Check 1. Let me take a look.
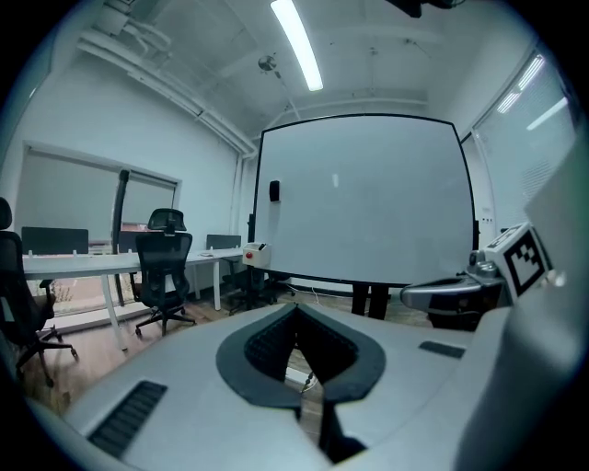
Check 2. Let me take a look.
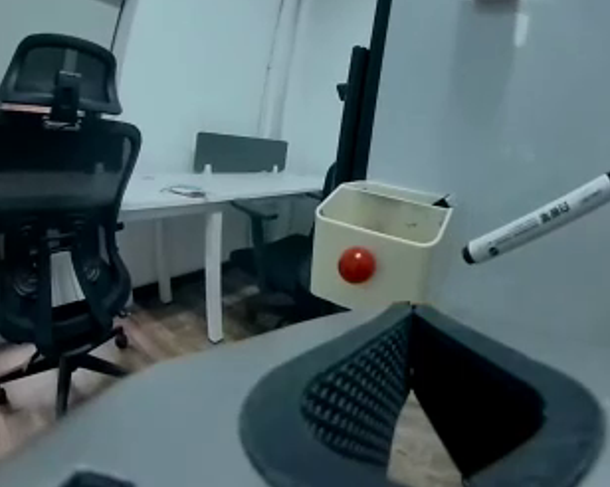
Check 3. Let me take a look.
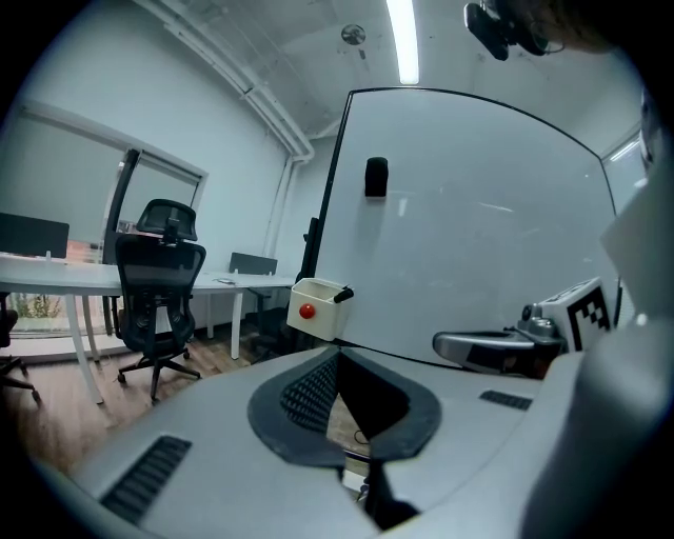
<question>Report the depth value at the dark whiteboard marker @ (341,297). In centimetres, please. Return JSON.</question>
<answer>{"answer_cm": 29.3}</answer>
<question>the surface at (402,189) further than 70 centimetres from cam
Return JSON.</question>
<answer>{"answer": false}</answer>
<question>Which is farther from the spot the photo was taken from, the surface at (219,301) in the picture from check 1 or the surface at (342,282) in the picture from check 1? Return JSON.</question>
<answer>{"answer": "surface at (219,301) in the picture from check 1"}</answer>
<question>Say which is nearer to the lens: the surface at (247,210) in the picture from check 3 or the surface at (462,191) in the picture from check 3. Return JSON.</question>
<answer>{"answer": "surface at (462,191) in the picture from check 3"}</answer>
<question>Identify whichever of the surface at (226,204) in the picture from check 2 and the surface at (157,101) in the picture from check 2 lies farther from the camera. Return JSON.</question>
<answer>{"answer": "surface at (157,101) in the picture from check 2"}</answer>
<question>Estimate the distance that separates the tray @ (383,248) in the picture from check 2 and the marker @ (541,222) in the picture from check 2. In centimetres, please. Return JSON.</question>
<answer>{"answer_cm": 13.4}</answer>
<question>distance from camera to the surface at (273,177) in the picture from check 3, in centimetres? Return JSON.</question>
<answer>{"answer_cm": 214.4}</answer>
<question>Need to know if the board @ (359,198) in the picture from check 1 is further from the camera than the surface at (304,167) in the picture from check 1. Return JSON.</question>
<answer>{"answer": false}</answer>
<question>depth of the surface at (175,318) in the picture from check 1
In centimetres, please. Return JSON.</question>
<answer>{"answer_cm": 106.2}</answer>
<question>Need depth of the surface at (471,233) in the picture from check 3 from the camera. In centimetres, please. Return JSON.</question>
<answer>{"answer_cm": 30.0}</answer>
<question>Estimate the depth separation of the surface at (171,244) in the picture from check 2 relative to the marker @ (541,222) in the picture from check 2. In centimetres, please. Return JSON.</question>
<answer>{"answer_cm": 180.4}</answer>
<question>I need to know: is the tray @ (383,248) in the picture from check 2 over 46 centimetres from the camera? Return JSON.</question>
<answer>{"answer": false}</answer>
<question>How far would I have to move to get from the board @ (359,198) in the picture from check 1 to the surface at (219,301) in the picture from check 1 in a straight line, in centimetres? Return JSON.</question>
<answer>{"answer_cm": 198.1}</answer>
